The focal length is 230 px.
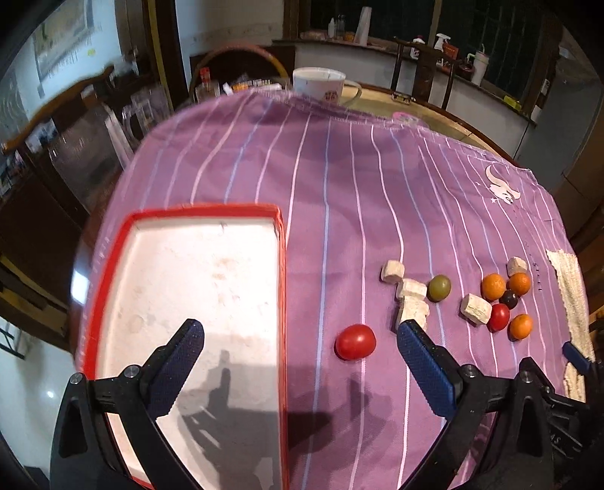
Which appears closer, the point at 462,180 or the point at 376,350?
the point at 376,350

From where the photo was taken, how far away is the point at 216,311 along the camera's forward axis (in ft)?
0.670

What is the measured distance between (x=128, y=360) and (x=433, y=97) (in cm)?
172.7

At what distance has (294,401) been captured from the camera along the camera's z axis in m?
0.164

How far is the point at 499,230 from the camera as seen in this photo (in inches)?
10.90

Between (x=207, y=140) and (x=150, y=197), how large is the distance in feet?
0.405

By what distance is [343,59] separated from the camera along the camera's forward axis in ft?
3.455

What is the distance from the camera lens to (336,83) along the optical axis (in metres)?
0.332

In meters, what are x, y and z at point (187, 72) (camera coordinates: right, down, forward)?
(-0.847, -1.344, 1.174)

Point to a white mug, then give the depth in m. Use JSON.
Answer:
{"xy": [321, 85], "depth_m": 0.330}

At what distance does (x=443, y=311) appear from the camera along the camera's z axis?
0.210 m

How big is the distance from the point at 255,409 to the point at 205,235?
7.51 inches

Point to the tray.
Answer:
[281,287]

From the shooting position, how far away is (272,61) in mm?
1113

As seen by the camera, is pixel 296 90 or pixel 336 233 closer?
pixel 336 233

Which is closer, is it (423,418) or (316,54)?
(423,418)

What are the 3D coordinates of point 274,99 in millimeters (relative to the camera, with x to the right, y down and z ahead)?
(-46, -267, 336)

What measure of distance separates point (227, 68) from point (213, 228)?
1.625 meters

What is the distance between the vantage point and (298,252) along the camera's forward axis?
9.56 inches
